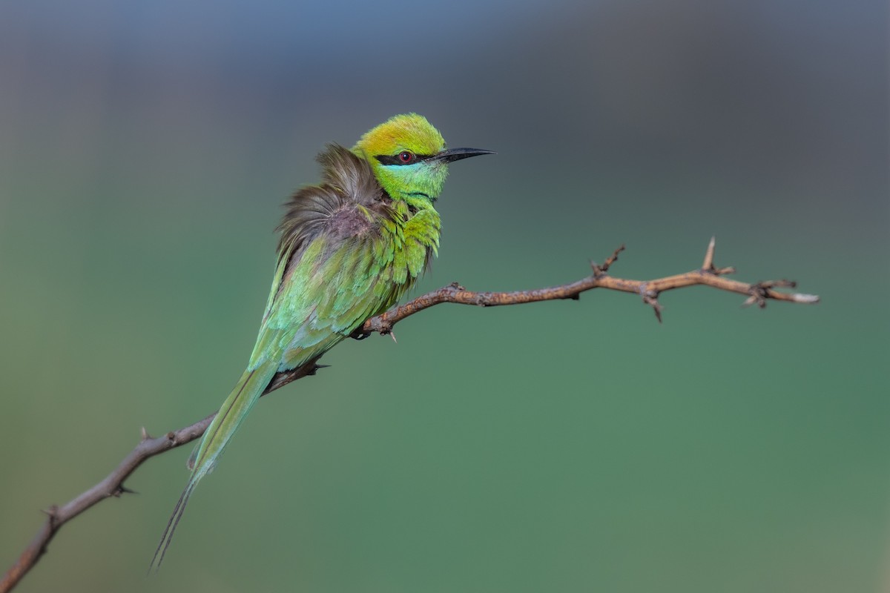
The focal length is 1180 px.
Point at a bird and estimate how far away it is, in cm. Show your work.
Position in the image: (337, 262)
Endpoints: (152, 568), (430, 124)
Size in the image = sqrt((430 - 152)**2 + (568 - 124)**2) = 524 px
True size ~ 19.5 cm
Distance from the camera = focal length * true size / size in the image = 1180 * 19.5 / 524 = 43.9 cm
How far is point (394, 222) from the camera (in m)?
0.449
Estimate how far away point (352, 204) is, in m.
0.446
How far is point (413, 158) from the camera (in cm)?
47.8
